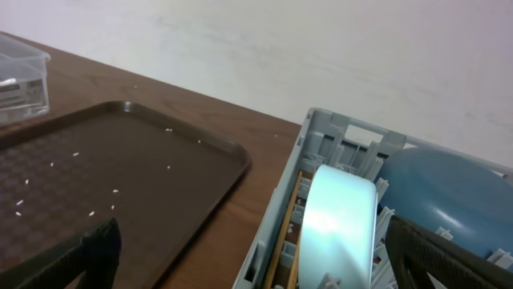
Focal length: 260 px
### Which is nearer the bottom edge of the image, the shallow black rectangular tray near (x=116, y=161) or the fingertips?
the fingertips

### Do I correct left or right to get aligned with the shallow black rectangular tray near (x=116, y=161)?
left

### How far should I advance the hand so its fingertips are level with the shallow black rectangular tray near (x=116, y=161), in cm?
24.9 cm

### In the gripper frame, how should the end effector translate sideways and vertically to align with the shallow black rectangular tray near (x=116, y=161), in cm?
left 19.6 cm; down 10.5 cm

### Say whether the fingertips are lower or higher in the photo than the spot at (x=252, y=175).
lower

